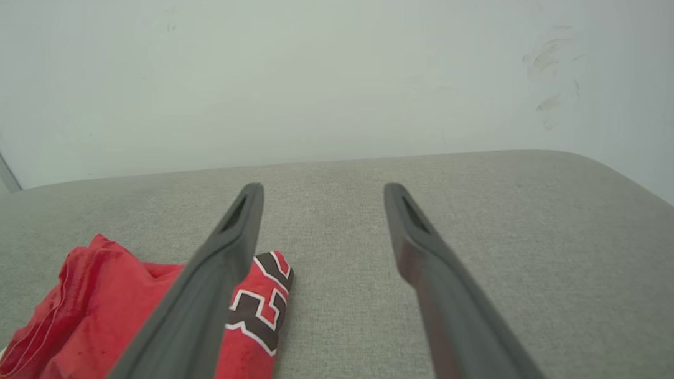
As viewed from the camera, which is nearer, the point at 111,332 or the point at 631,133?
the point at 111,332

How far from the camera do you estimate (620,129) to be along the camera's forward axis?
2.066 ft

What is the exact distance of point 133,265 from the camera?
9.72 inches

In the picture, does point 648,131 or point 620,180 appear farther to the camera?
point 648,131

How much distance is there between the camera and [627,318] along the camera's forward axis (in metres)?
0.223

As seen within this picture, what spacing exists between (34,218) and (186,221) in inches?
11.02

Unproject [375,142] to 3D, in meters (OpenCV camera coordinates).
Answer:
(0.086, -0.107, 0.682)

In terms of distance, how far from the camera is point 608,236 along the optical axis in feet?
0.970

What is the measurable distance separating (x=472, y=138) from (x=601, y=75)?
257 mm

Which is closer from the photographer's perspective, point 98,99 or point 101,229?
point 101,229

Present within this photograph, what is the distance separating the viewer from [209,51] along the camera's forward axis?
0.605 metres

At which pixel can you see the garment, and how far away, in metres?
(109, 322), 0.215 metres

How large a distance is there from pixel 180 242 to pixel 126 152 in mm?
577

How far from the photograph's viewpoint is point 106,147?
2.429 feet

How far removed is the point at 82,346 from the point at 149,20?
641mm

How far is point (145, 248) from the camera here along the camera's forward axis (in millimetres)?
326

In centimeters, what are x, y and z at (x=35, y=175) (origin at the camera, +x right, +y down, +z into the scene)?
(-89.0, -4.0, 81.1)

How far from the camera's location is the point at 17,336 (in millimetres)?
200
